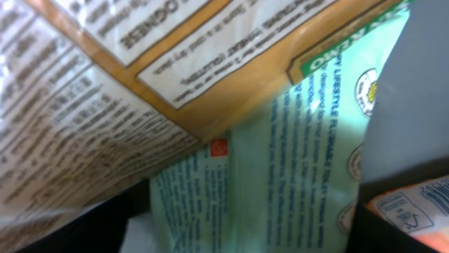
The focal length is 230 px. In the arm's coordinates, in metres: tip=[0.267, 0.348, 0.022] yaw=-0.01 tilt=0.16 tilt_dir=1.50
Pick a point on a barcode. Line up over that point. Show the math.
Barcode: pixel (436, 190)
Where the gripper would land: (223, 208)
Gap right in the image: about 0.077 m
Gap up in the image: about 0.015 m
Image right, in the arm's axes = (cos(yaw), sin(yaw)) = (cos(-0.01), sin(-0.01)) = (1.000, -0.010)
Image up, in the arm's axes = (-sin(yaw), cos(yaw)) = (0.010, 1.000)
Move = gap right * image right + gap up * image up = 0.077 * (1.000, -0.010) + 0.015 * (0.010, 1.000) = (0.077, 0.014) m
Target = tip + move = (0.267, 0.348) + (0.077, 0.014) = (0.344, 0.362) m
Distance to move = sqrt(0.077^2 + 0.014^2) = 0.078 m
Lined up already (within 0.02 m)? 0.078 >= 0.02, so no
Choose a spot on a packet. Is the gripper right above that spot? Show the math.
Packet: pixel (257, 195)
Where the gripper would land: (223, 208)
Gap right in the image: about 0.009 m
Gap up in the image: about 0.023 m
Image right, in the arm's axes = (cos(yaw), sin(yaw)) = (cos(-0.01), sin(-0.01)) = (1.000, -0.010)
Image up, in the arm's axes = (-sin(yaw), cos(yaw)) = (0.010, 1.000)
Move = gap right * image right + gap up * image up = 0.009 * (1.000, -0.010) + 0.023 * (0.010, 1.000) = (0.009, 0.023) m
Target = tip + move = (0.267, 0.348) + (0.009, 0.023) = (0.276, 0.371) m
Distance to move = sqrt(0.009^2 + 0.023^2) = 0.025 m
Lined up (within 0.02 m)? 0.025 >= 0.02, so no
